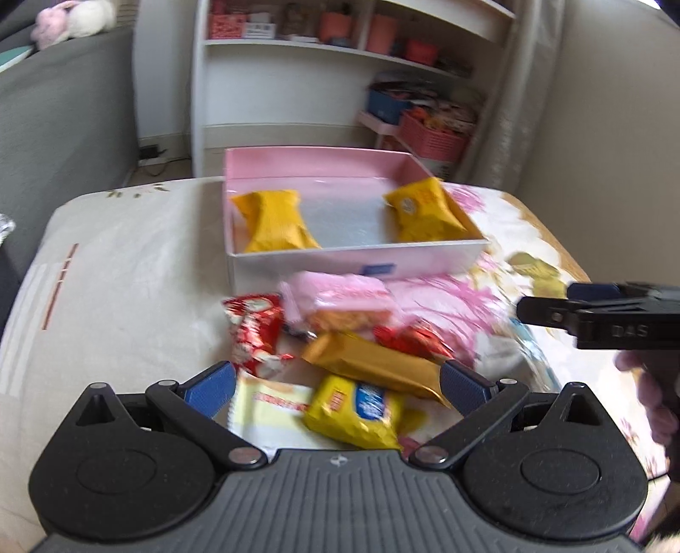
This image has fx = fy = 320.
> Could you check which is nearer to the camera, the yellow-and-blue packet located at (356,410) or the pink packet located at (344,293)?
That would be the yellow-and-blue packet.
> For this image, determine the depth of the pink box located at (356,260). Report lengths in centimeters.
The pink box located at (356,260) sits about 25.9 cm away.
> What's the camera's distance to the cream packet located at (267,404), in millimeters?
Approximately 172 mm.
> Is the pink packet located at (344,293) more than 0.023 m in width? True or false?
true
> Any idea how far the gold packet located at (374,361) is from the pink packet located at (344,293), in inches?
approx 2.2 in
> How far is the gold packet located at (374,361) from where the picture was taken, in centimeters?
Roughly 20.1 cm.
